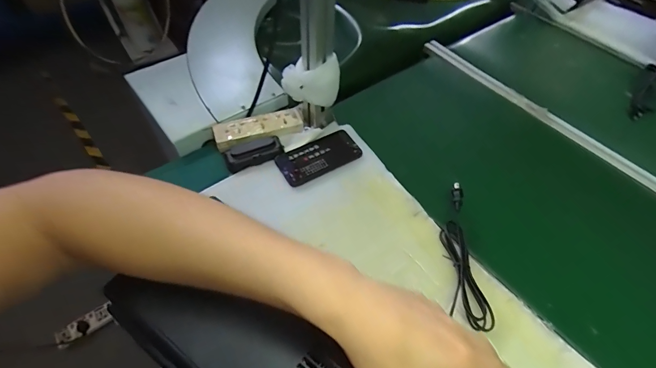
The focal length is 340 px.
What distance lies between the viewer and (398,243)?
566 mm

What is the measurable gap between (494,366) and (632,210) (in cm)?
60.3

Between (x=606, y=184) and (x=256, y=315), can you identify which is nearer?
(x=256, y=315)

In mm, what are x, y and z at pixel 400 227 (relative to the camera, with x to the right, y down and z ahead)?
(122, 74, 576)

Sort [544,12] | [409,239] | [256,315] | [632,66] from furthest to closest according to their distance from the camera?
[544,12] > [632,66] > [409,239] > [256,315]

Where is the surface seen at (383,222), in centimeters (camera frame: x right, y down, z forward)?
(9.5, 6.6, 58.4)

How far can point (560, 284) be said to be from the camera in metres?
0.69

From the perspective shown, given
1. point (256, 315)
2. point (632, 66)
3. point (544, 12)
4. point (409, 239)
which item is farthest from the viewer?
point (544, 12)

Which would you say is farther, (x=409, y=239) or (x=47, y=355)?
(x=47, y=355)

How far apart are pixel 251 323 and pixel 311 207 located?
0.32 metres

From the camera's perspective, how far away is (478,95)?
639 mm

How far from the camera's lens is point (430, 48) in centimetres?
92.0

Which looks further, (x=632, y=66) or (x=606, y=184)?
(x=632, y=66)

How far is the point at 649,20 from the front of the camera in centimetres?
109.1

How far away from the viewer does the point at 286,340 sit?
0.941ft

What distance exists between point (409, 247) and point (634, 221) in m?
0.45

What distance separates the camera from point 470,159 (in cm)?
67.3

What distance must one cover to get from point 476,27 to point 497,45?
89 mm

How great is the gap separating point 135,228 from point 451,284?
427 millimetres

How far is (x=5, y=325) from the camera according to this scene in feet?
3.58

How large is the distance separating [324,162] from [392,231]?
0.584ft

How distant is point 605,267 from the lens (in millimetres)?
654

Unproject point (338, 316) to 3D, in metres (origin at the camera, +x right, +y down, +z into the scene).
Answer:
(0.007, 0.083, 0.214)
